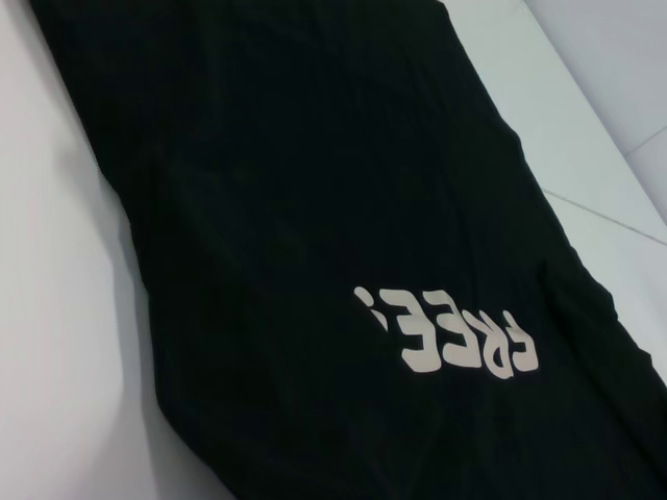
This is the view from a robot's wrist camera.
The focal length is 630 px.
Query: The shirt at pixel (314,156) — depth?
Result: Around 39.5 cm
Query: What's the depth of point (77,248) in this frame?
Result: Around 24.9 cm
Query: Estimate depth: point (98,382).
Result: Around 22.4 cm
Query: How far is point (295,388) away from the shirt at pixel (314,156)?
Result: Around 17.4 cm
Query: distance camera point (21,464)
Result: Around 19.4 cm
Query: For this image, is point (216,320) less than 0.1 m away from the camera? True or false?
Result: False
